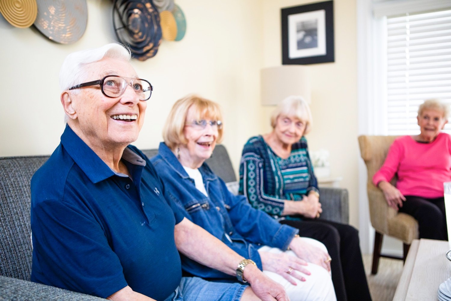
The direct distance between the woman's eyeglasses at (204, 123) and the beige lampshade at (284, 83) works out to 4.0 feet.
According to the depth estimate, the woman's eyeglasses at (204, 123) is 7.0 feet from the camera.
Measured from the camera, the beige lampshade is 10.6 feet away.
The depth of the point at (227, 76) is 10.5 feet.
